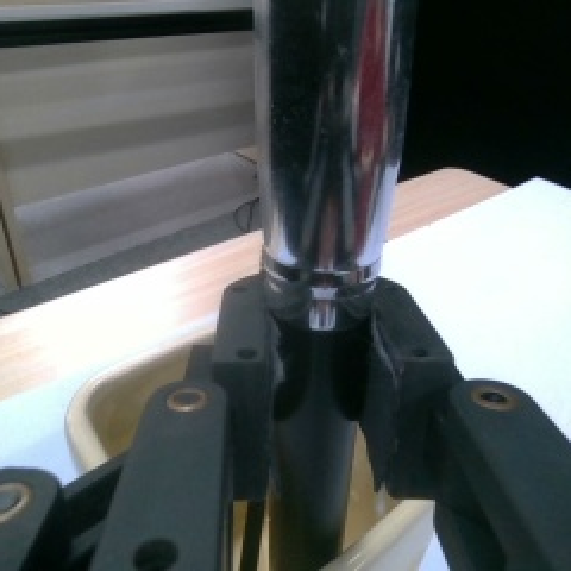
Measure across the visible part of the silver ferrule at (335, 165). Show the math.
Actual size ~ 2.0 cm
Endpoints: (260, 165), (398, 165)
Size in the image = 398 - 260 = 138 px
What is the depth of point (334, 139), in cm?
6.9
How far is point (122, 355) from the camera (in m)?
0.333
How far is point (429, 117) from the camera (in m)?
1.270
